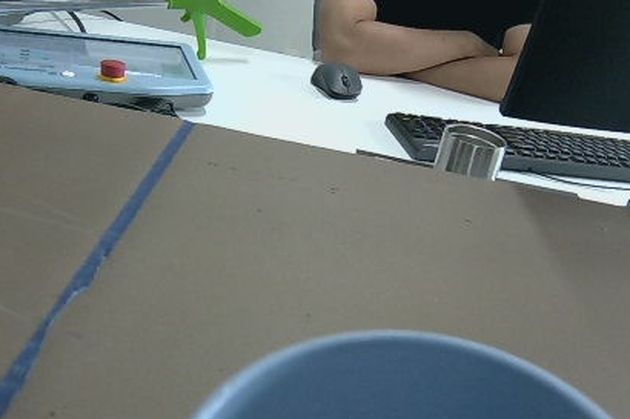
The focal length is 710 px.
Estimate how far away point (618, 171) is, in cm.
97.2
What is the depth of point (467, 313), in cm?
40.4
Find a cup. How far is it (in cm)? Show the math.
Location: (472, 151)
Opposite edges: (440, 143), (501, 158)
Span in the image = √((501 - 440)² + (158 - 143)²) = 63 px
Actual span ≈ 5.5 cm
Distance from the camera = focal length · actual span / span in the image = 710 · 5.5 / 63 = 62.0 cm
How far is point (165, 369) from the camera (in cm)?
31.2
